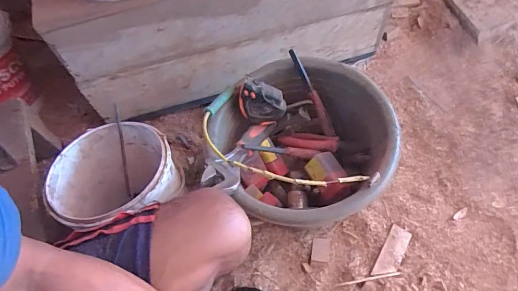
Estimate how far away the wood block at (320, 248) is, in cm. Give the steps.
Edges: (320, 238), (320, 262)
True size ~ 4.1 cm
Size in pixels = 262 - 238 = 24 px
Focal length ~ 370 px
Distance from the camera = focal length * true size / size in pixels = 370 * 4.1 / 24 = 63.2 cm
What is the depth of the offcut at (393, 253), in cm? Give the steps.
Edges: (397, 225), (373, 275)
True size ~ 9.5 cm
Size in pixels = sqrt((397 - 373)**2 + (275 - 225)**2) = 55 px
Distance from the camera = focal length * true size / size in pixels = 370 * 9.5 / 55 = 63.9 cm
